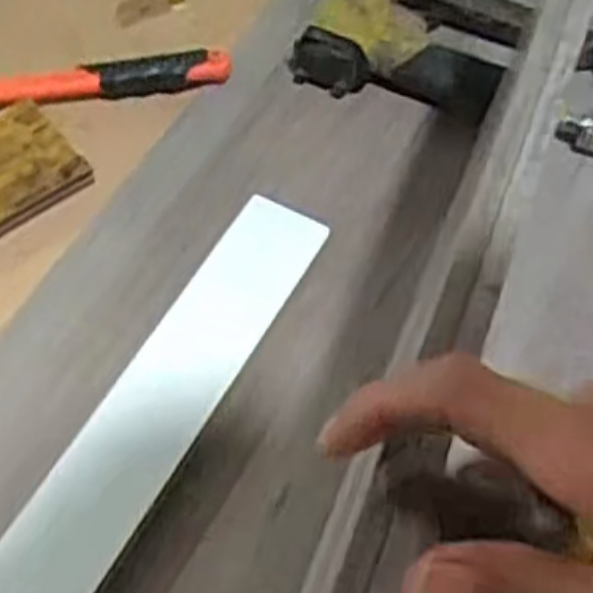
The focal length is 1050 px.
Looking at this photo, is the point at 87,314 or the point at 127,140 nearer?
the point at 87,314

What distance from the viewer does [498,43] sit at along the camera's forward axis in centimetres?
72.9

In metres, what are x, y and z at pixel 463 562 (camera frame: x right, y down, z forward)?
(0.040, 0.063, 0.258)

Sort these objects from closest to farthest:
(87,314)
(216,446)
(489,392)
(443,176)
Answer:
1. (489,392)
2. (216,446)
3. (87,314)
4. (443,176)

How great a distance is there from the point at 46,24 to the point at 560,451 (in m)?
0.590

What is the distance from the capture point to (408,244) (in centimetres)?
63.2

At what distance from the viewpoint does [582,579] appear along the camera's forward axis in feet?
0.854

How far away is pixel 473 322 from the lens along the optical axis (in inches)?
13.20

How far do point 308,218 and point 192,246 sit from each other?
71mm

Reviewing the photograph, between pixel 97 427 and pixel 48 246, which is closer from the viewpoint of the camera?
pixel 97 427

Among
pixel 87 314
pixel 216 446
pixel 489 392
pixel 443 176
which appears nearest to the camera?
pixel 489 392

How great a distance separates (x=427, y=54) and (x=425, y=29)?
0.039 meters

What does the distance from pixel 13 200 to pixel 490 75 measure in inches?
12.44

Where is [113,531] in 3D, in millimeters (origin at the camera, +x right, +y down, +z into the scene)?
(-88, 113, 512)

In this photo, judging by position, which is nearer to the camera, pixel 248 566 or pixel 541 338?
pixel 248 566

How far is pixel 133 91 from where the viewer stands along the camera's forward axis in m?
0.692

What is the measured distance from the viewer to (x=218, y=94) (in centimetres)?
68.8

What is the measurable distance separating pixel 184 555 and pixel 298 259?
0.203m

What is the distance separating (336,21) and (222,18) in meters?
0.107

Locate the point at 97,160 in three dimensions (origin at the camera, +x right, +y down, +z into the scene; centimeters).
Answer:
(-12.6, -8.6, 65.5)

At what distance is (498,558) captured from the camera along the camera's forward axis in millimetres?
261

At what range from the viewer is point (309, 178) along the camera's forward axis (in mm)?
654

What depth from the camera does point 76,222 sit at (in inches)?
24.39
